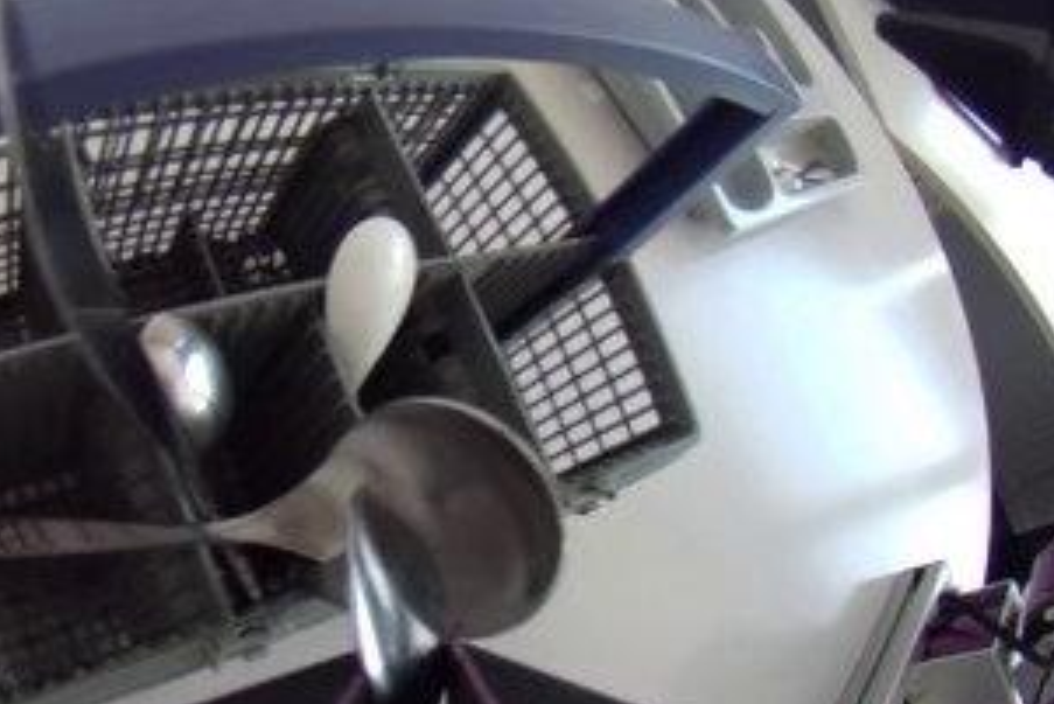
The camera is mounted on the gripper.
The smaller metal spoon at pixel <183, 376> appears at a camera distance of seven inches.
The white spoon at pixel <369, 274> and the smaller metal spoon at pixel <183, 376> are two inches apart.
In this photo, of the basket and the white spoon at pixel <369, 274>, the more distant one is the basket.
